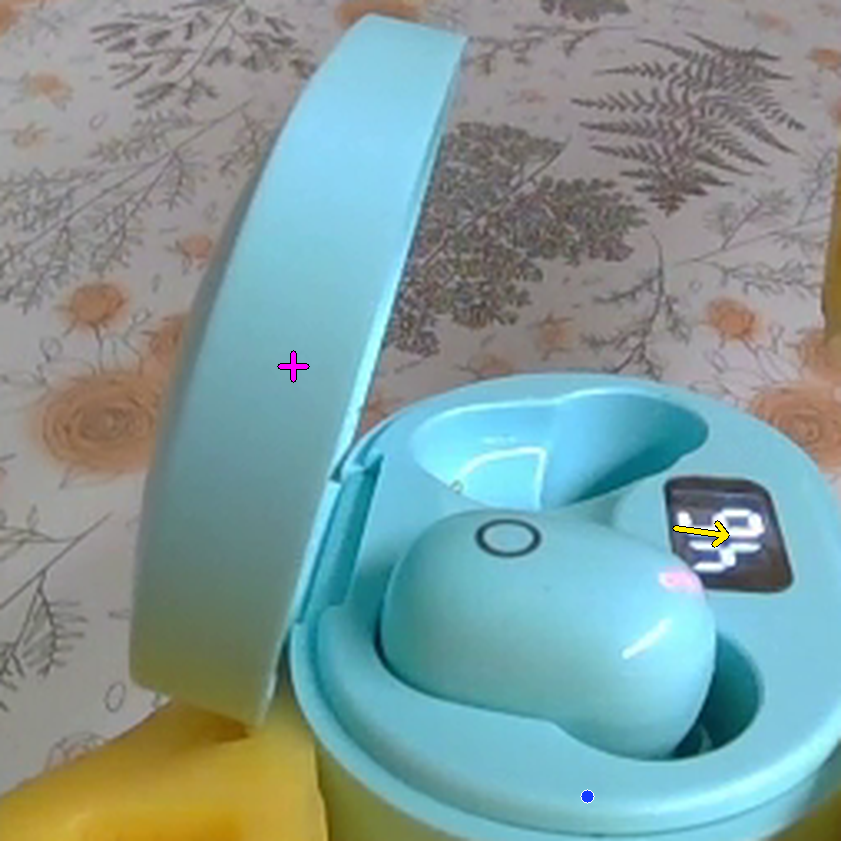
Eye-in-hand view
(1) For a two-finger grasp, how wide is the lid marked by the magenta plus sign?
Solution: 11 mm
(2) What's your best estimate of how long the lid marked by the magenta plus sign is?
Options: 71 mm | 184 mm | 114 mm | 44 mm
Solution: 44 mm
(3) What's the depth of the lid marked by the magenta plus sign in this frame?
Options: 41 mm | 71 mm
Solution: 71 mm
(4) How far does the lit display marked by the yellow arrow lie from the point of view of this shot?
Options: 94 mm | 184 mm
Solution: 94 mm
